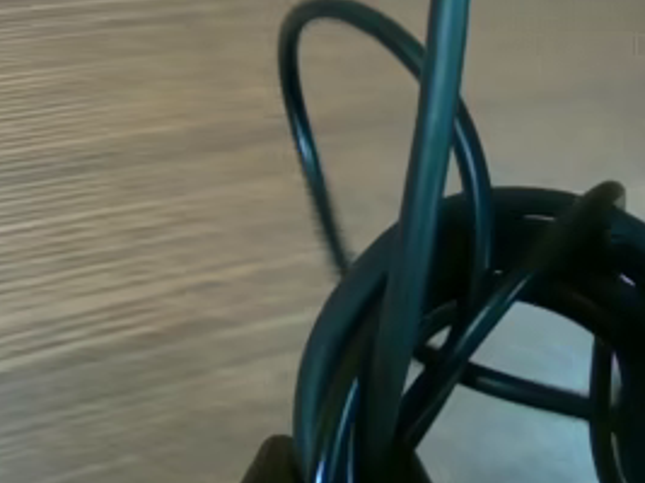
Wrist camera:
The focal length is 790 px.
In the real scene, the surface at column 30, row 170 and the surface at column 175, row 421 are separated by 8.5 cm, point to point.
Measured in 3D, the distance from the surface at column 491, row 165 to the surface at column 349, row 27 is 7.2 cm.
In camera coordinates, the surface at column 175, row 421 has a depth of 22.4 cm.
Measured from the camera, the surface at column 491, row 165 is 28.3 cm away.
The camera depth at the surface at column 556, row 344 is 27.0 cm.
The camera depth at the surface at column 30, row 170 is 23.2 cm.
